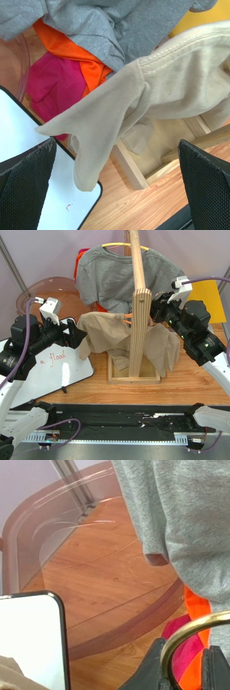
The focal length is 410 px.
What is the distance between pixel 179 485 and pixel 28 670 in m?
0.295

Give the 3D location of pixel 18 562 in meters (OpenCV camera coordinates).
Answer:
(-0.171, -0.021, 0.804)

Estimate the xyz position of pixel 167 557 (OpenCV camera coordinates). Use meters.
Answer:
(0.061, -0.020, 0.469)

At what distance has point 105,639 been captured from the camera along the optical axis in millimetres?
571

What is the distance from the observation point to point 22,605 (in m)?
0.533

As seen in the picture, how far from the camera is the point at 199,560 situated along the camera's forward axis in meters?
0.456

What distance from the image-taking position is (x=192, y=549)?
441mm

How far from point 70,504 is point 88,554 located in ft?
0.405

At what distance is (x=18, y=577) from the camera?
0.769 metres

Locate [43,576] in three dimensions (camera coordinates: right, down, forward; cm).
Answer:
(-13.8, 0.5, 86.8)

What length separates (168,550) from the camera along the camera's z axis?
456mm

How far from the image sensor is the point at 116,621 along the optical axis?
715 millimetres

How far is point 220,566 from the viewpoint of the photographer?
45.3 centimetres

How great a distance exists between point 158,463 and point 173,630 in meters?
0.309

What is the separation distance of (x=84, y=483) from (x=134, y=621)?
427 mm

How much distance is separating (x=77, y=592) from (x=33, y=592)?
0.273 metres

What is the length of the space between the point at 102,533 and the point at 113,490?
9.9 centimetres

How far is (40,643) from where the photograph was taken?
519mm

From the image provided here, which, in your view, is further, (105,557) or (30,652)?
(105,557)
